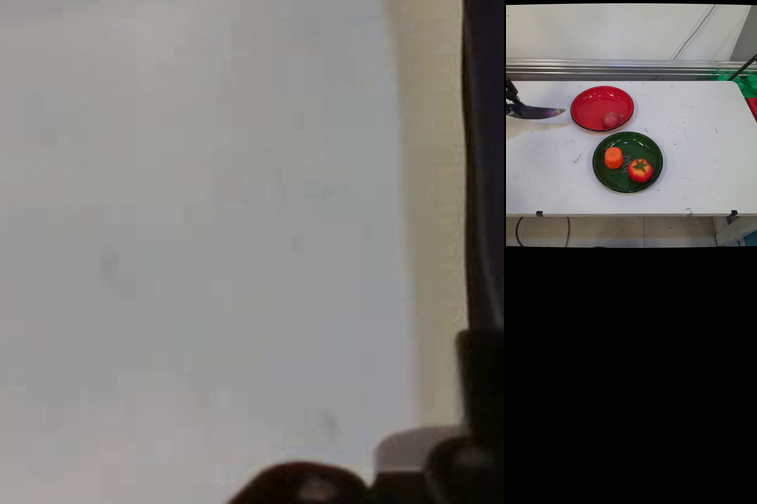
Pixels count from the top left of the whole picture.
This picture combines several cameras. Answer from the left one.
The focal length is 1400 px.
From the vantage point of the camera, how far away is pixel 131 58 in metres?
0.34

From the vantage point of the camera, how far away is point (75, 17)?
0.34 m

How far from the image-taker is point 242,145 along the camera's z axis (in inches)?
13.04

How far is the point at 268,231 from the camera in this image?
32.8cm

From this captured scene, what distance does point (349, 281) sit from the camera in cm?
32.2

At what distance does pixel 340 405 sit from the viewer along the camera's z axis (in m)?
0.32

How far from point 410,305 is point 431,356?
0.041ft

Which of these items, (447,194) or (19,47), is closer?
(447,194)

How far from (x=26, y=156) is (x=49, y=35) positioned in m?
0.03

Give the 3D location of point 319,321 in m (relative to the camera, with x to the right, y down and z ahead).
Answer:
(0.015, 0.016, 0.323)

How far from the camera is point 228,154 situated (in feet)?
1.09

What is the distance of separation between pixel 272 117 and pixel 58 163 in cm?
5.4

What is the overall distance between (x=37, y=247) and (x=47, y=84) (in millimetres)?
40

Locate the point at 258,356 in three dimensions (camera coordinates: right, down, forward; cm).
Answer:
(0.2, 2.4, 32.6)

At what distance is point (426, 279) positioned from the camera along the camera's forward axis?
0.32 m

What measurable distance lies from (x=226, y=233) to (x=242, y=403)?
0.129ft

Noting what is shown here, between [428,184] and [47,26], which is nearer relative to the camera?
[428,184]

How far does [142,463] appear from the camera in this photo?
0.33 meters

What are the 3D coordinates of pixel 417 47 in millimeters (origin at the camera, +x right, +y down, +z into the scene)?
(38, -48, 322)

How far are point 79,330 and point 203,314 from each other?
3.0 cm
